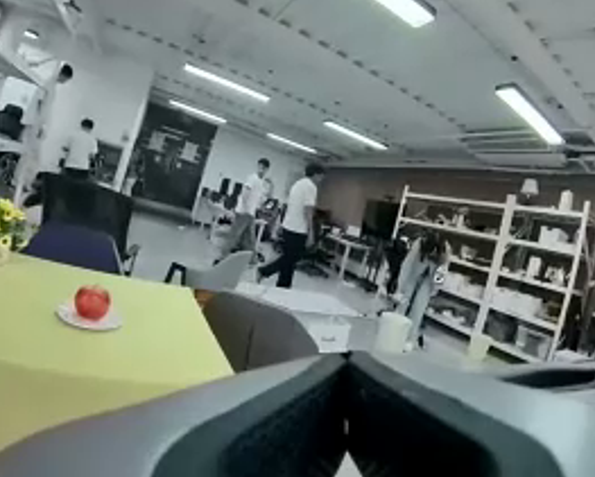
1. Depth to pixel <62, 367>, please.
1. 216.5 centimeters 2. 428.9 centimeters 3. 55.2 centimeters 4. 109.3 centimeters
3.
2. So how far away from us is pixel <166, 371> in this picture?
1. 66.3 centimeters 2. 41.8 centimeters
1.
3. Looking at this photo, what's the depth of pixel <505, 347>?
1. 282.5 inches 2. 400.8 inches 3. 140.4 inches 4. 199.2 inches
3.
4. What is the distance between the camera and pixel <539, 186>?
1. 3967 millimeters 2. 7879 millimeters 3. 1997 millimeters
1.
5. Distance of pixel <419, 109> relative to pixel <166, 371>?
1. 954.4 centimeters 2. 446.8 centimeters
2.
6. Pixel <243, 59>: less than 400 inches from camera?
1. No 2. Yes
2.
